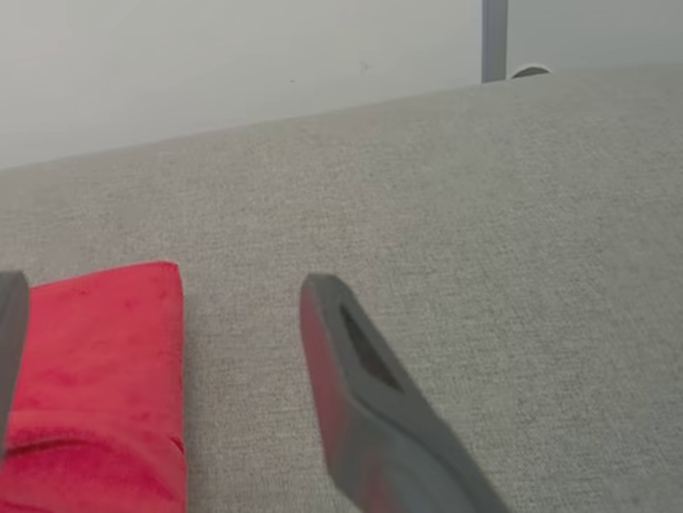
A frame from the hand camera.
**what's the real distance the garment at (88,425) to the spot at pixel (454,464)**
distance from the garment at (88,425) to the spot at pixel (454,464) is roughly 15.4 cm

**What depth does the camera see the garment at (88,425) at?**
In camera coordinates, the garment at (88,425) has a depth of 20.3 cm.

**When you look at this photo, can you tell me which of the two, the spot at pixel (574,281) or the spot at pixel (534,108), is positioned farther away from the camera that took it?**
Seen from the camera, of the spot at pixel (574,281) and the spot at pixel (534,108) the further one is the spot at pixel (534,108).

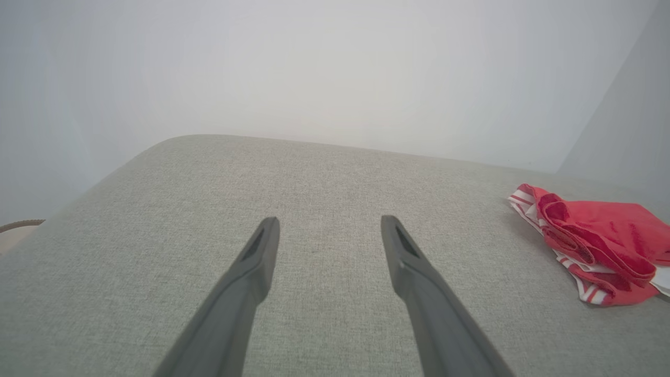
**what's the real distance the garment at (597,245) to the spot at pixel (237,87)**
distance from the garment at (597,245) to the spot at pixel (237,87) is roughly 69.2 cm

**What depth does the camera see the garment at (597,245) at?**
In camera coordinates, the garment at (597,245) has a depth of 24.3 cm.

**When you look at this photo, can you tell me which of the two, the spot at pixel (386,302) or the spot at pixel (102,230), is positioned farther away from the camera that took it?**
Seen from the camera, of the spot at pixel (386,302) and the spot at pixel (102,230) the further one is the spot at pixel (102,230).

